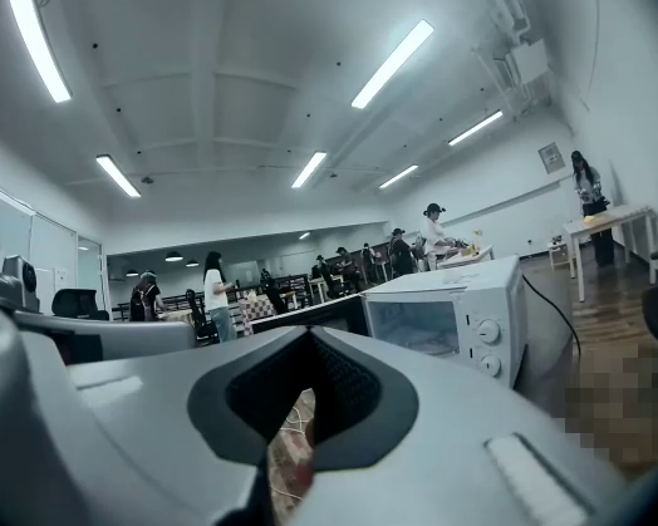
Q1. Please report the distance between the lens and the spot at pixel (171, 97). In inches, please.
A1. Roughly 62.2in from the viewpoint.

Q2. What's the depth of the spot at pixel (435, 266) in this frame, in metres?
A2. About 2.800m.

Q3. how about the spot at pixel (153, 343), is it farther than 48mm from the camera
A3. Yes.

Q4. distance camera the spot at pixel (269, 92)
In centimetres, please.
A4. Roughly 211.4cm.

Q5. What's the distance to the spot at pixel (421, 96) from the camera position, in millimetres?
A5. That's 2424mm.

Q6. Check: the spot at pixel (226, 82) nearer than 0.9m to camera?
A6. No.

